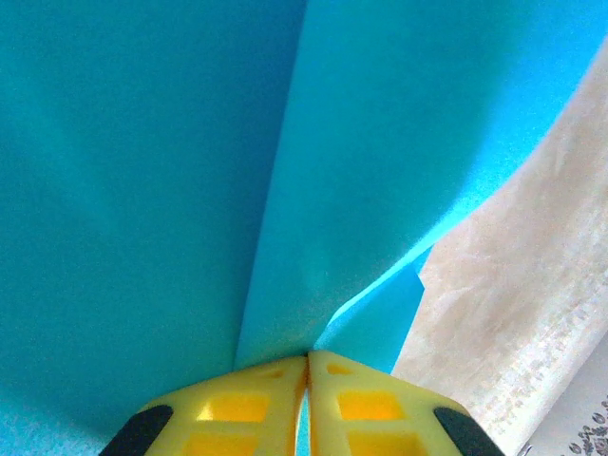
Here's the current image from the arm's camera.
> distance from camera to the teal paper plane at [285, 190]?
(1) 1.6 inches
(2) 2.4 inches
2
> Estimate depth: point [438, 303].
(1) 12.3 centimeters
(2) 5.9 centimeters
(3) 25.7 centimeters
1
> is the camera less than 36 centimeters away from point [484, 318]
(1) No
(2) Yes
2
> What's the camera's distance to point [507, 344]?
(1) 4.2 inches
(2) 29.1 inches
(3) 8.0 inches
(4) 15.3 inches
3
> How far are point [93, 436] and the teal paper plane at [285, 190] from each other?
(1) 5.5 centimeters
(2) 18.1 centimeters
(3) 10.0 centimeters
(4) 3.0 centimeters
1
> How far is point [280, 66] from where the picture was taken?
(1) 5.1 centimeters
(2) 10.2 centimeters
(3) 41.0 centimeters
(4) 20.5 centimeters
1
